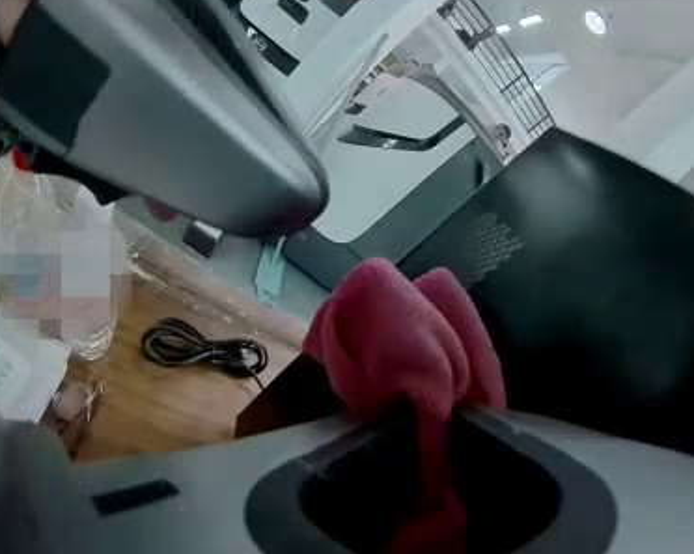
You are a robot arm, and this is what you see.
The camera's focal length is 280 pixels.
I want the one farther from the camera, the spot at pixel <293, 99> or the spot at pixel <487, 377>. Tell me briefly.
Farther: the spot at pixel <293, 99>
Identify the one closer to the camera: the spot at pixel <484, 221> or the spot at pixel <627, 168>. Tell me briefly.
That would be the spot at pixel <627, 168>.
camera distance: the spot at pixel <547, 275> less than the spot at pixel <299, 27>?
yes
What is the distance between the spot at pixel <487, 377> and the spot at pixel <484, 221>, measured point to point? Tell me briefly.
98 mm
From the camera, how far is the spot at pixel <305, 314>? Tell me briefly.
The camera is 1293 mm from the spot at pixel <305, 314>.
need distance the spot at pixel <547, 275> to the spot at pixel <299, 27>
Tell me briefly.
I get 1634 mm.
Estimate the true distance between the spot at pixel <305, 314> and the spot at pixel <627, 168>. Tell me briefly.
Roughly 1268 mm in a straight line.
